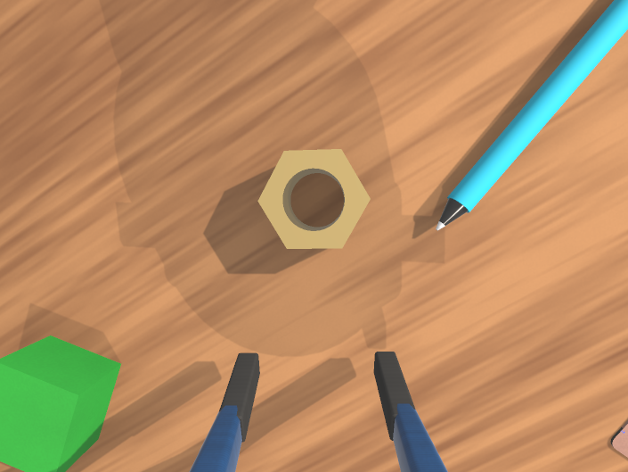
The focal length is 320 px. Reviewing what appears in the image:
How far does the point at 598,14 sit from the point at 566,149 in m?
0.045

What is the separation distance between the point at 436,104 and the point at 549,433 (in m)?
0.132

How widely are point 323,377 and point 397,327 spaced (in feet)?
0.118

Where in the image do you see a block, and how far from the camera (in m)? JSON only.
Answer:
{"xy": [50, 405], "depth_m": 0.114}

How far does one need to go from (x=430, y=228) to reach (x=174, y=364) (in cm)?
11.7

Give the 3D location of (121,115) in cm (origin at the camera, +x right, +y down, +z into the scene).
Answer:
(-7.4, -4.7, 12.3)

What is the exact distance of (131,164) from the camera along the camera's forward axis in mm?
125

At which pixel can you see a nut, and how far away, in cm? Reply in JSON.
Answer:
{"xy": [283, 189], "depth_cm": 10.4}

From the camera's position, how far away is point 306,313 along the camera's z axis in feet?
0.412

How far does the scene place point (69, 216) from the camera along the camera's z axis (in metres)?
0.129

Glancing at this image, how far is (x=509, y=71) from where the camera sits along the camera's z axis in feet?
0.361

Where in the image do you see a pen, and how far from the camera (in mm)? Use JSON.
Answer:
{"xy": [541, 107], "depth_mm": 102}

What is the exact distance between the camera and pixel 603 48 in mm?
99

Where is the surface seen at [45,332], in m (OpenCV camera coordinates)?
(-0.114, 0.041, 0.136)

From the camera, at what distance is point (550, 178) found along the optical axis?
11.3 centimetres

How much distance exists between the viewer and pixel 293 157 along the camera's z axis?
10.3cm

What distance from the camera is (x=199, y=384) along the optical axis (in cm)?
13.3
